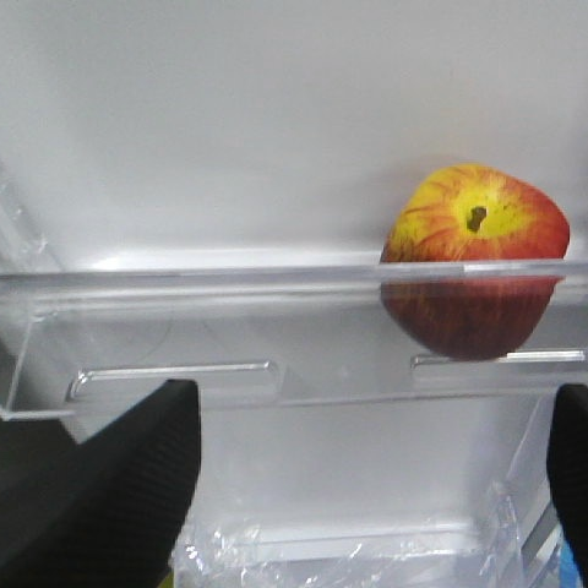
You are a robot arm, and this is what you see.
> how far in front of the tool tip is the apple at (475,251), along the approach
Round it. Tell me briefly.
Looking down the gripper's axis, the fingertips are behind the apple at (475,251) by 0.09 m.
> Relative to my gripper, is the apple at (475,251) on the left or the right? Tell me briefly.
To bring the tool in line with the apple at (475,251), nudge it right.
